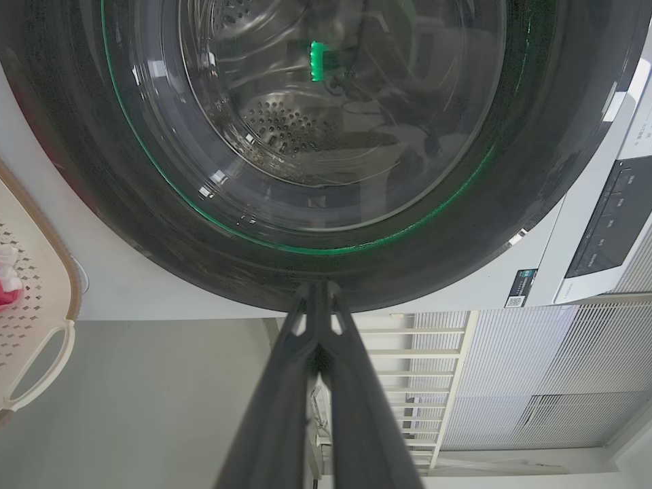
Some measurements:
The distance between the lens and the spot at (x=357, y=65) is 30.7 centimetres.
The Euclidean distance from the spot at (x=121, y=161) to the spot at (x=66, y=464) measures 57.2 centimetres.
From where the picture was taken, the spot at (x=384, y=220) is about 35.6 centimetres away.
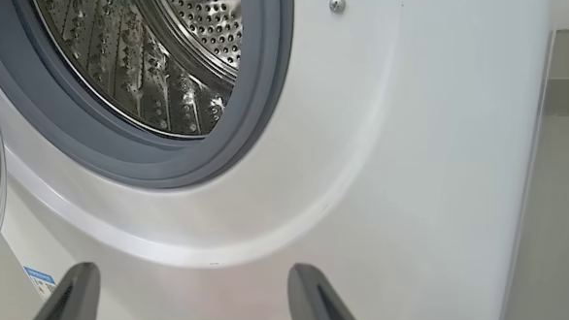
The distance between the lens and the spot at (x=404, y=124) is 29.5 centimetres.
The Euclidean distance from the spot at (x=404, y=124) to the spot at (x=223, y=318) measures 28.9 centimetres.
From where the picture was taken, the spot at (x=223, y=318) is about 47.9 centimetres away.
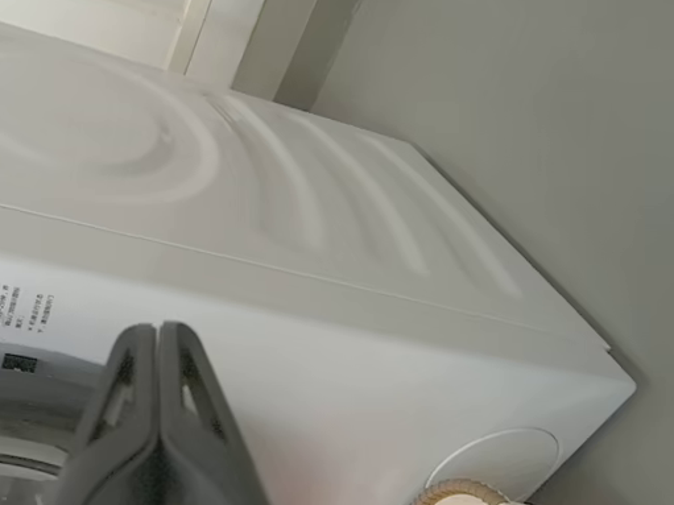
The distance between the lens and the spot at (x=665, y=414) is 56.9 centimetres.
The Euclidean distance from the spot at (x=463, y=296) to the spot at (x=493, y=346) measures 5.8 centimetres.
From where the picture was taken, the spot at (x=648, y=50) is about 65.1 centimetres away.
